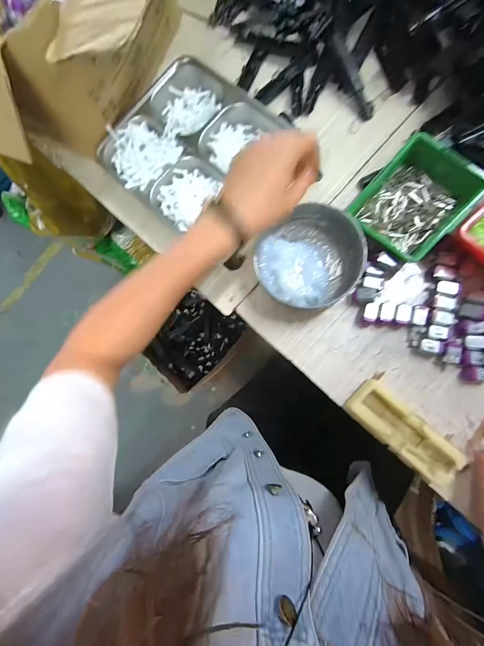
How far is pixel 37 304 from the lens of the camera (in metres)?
1.285

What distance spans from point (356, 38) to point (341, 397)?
524 mm

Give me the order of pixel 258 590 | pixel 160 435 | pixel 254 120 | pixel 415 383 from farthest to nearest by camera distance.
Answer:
pixel 160 435, pixel 254 120, pixel 415 383, pixel 258 590

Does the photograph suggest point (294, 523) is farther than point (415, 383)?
No

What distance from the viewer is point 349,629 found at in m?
0.182

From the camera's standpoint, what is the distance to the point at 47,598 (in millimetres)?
129

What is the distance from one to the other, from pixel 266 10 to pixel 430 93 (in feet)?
1.010

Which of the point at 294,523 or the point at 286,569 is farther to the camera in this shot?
the point at 294,523

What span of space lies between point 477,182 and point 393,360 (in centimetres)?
22.9

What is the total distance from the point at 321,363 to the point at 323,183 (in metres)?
0.269

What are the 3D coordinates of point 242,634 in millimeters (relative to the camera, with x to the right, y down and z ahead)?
(1, 196, 164)

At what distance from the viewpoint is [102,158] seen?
16.80 inches

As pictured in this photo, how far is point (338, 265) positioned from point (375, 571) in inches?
13.17

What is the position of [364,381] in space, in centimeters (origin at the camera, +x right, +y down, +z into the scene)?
(16.2, 7.8, 35.6)

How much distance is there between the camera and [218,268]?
1.344 ft

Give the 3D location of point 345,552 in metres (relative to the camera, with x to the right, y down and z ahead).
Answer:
(0.089, 0.196, 0.225)

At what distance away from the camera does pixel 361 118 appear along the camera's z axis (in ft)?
1.351

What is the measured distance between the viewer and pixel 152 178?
1.316 feet

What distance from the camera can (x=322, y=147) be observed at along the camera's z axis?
0.421 metres

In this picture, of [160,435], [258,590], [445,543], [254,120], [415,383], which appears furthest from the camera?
[160,435]

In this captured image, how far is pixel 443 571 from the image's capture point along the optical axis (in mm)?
604

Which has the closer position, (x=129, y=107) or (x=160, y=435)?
(x=129, y=107)

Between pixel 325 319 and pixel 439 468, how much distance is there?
22.2cm
